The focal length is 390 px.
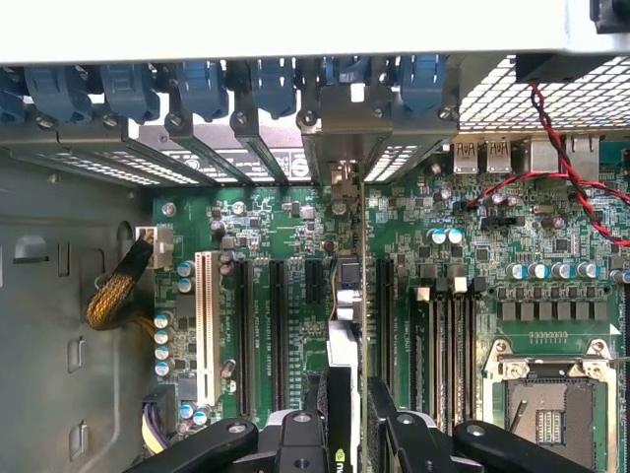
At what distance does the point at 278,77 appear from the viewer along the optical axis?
0.10 meters

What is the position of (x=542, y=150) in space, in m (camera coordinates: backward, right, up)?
(-0.196, 0.116, 0.046)

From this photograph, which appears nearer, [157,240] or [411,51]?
[411,51]

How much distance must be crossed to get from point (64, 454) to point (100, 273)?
80mm

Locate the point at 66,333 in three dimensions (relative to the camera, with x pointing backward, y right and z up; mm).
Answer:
(-165, -106, -40)

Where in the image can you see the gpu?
(346,297)

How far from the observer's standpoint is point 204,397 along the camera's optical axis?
0.705 feet

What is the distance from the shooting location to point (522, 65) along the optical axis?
96mm

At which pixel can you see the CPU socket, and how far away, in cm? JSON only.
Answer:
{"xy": [551, 415], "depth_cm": 22.2}

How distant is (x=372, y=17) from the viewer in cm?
7.5

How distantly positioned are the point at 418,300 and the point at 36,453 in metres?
0.18

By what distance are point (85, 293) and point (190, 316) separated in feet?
0.20

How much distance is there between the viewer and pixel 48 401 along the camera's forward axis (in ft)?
0.50

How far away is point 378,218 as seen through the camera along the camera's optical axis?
22.5cm

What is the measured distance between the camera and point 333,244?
225 millimetres

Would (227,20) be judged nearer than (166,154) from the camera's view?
Yes

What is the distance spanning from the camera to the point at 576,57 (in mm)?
82

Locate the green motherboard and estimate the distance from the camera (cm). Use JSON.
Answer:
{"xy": [286, 227], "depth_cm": 22.7}

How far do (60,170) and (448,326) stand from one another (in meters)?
0.21
